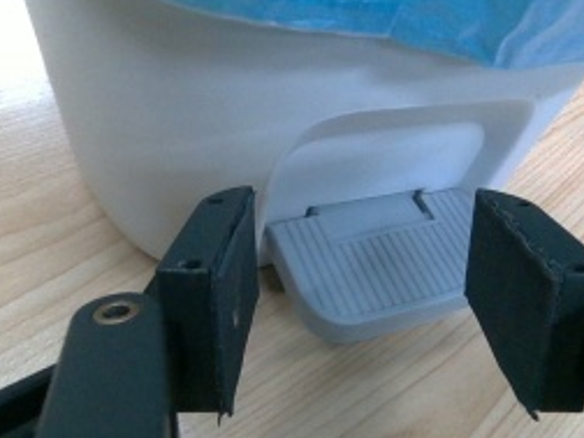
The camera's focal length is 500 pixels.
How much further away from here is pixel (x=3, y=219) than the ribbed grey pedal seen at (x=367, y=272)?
33 millimeters
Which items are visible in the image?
A white bin with a grey pedal, a blue plastic liner, dark gripper jaws and a wood-grain surface are visible.
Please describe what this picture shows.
A robotic gripper's two dark jaws are positioned on either side of a ribbed grey pedal at the base of a white bin, which stands on a light wood-grain surface.
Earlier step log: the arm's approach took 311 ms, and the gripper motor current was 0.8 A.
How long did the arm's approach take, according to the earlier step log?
311 ms.
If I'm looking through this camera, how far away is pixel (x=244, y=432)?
137 millimeters
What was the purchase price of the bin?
The photo does not show its price.
